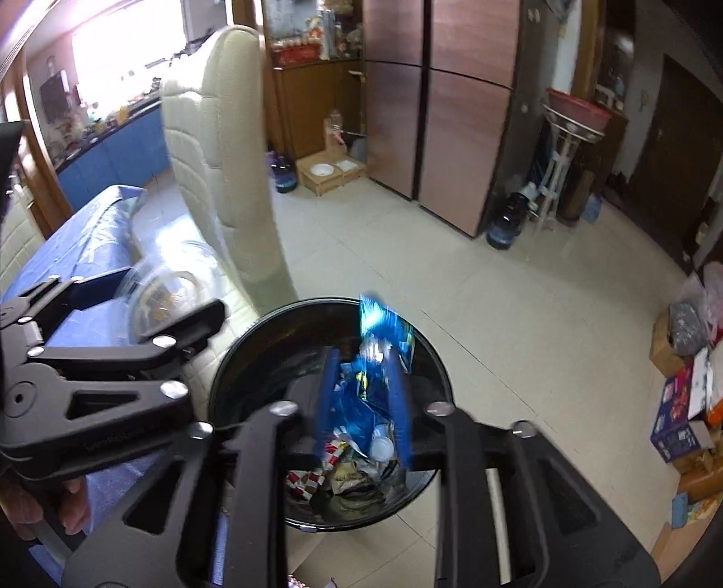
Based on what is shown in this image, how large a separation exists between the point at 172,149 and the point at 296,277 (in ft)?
2.84

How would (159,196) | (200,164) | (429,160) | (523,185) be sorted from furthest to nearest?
(159,196)
(523,185)
(429,160)
(200,164)

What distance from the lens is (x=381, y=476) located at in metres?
0.34

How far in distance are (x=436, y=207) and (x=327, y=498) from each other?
1.39 meters

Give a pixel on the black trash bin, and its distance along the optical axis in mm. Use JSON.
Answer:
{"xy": [253, 362], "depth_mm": 273}

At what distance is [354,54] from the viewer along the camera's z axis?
4.334ft

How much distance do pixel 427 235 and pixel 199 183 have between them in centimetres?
118.4

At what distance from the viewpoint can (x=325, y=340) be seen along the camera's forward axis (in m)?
0.32

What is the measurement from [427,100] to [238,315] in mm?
1180

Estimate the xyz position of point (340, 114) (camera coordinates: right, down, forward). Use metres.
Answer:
(-0.129, -1.142, 1.554)

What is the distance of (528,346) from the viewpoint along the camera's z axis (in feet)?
3.16

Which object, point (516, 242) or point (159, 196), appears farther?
point (159, 196)

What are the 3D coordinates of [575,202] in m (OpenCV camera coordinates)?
(1.310, -0.534, 1.268)

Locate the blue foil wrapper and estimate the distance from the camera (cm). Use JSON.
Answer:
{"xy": [380, 330], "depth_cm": 14.0}

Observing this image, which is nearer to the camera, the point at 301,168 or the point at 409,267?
the point at 409,267

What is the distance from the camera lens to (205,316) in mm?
112

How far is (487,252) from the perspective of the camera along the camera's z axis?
4.230 ft

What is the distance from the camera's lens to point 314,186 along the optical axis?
5.214 ft

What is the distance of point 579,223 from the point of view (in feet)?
4.88
